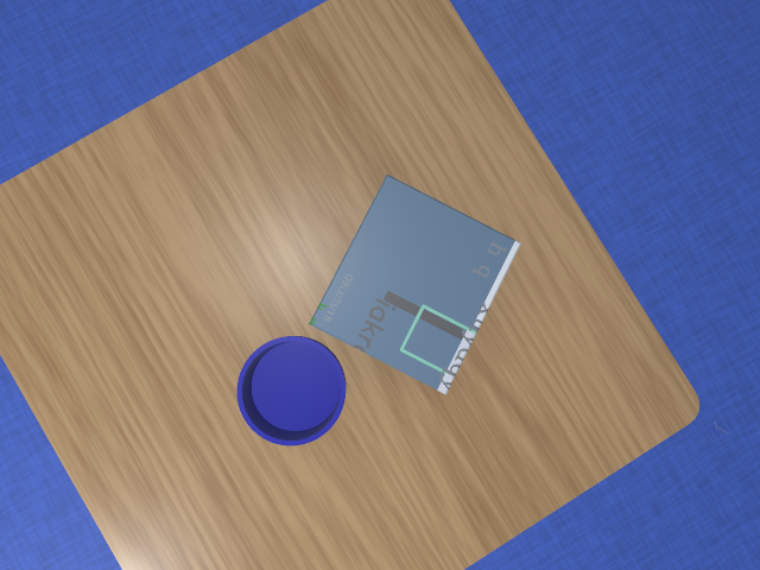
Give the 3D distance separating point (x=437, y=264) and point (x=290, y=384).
~0.10 m
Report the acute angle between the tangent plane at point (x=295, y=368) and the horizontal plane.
~0 degrees
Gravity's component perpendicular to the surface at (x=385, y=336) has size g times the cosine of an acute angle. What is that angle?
~0 degrees
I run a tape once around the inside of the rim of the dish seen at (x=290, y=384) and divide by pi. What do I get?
~0.05 m
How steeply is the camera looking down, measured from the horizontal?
~86 degrees
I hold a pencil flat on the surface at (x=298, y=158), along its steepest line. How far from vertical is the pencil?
~90 degrees
